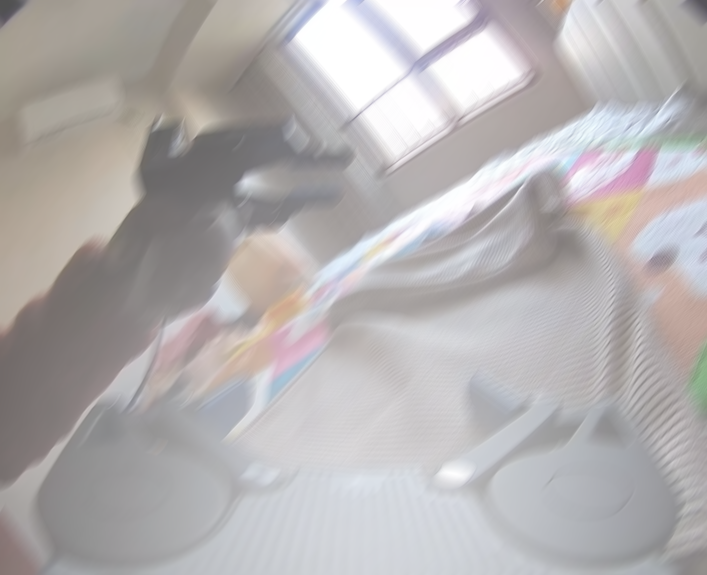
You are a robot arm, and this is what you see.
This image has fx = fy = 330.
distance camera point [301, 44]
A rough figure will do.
7 feet.
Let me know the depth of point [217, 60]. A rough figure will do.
6 feet.
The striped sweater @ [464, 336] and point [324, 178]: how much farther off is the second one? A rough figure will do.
7 feet.
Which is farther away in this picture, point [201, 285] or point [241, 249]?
Point [241, 249].
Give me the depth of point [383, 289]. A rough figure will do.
1 foot.
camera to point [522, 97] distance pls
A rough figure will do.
5 feet.
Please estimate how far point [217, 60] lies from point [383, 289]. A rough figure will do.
9 feet.
